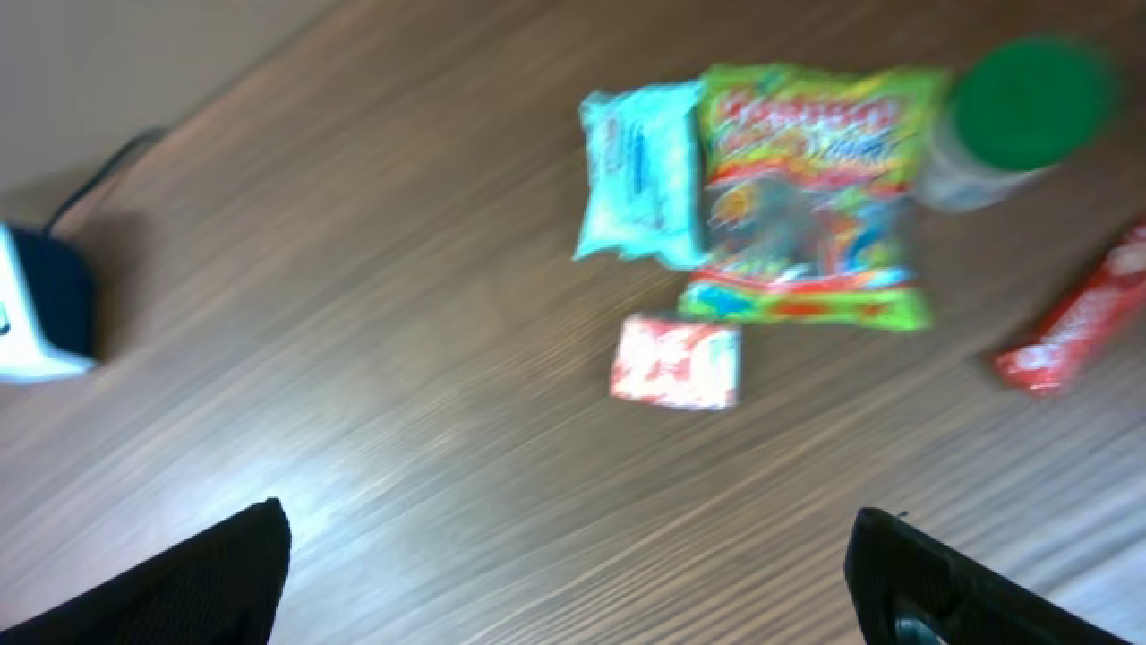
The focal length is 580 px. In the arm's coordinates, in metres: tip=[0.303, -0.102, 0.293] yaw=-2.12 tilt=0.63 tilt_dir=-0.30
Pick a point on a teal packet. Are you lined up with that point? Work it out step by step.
Teal packet: at (641, 214)
Going straight down, the gripper lands at: (652, 453)
Offset right in the image ≈ -0.002 m
Offset up in the image ≈ 0.158 m
Image right, in the arm's axes = (cos(yaw), sin(yaw)) = (cos(-2.12), sin(-2.12)) = (-0.522, -0.853)
Image up, in the arm's axes = (-sin(yaw), cos(yaw)) = (0.853, -0.522)
Move = offset right * image right + offset up * image up = -0.002 * (-0.522, -0.853) + 0.158 * (0.853, -0.522) = (0.136, -0.081) m
Goal = tip + move = (0.303, -0.102) + (0.136, -0.081) = (0.439, -0.183) m
Length of the move = sqrt(0.136^2 + (-0.081)^2) = 0.158 m
Lined up (within 0.02 m)? 0.158 >= 0.02, so no
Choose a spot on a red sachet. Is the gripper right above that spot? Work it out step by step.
Red sachet: at (1041, 366)
Going straight down, the gripper lands at: (652, 453)
Offset right in the image ≈ 0.232 m
Offset up in the image ≈ 0.053 m
Image right, in the arm's axes = (cos(yaw), sin(yaw)) = (cos(-2.12), sin(-2.12)) = (-0.522, -0.853)
Image up, in the arm's axes = (-sin(yaw), cos(yaw)) = (0.853, -0.522)
Move = offset right * image right + offset up * image up = 0.232 * (-0.522, -0.853) + 0.053 * (0.853, -0.522) = (-0.076, -0.226) m
Goal = tip + move = (0.303, -0.102) + (-0.076, -0.226) = (0.227, -0.328) m
Length of the move = sqrt((-0.076)^2 + (-0.226)^2) = 0.238 m
Lined up (within 0.02 m)? 0.238 >= 0.02, so no
